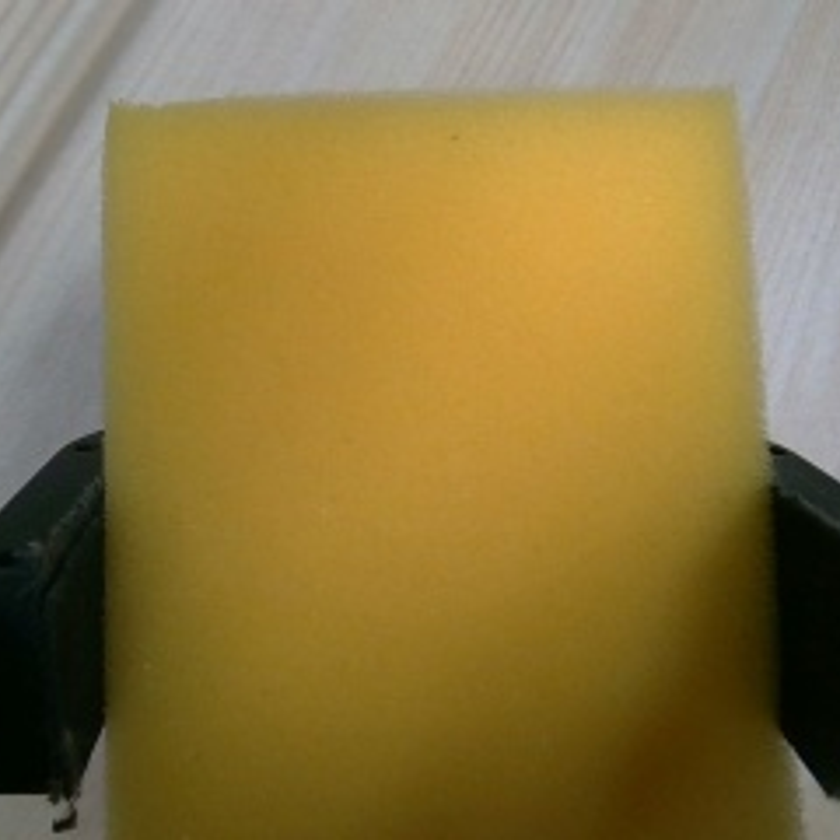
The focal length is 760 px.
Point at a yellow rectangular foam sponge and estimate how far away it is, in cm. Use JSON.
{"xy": [439, 614], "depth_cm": 7.4}
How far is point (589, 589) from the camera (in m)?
0.075
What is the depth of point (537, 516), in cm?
7.4
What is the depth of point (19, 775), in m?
0.068
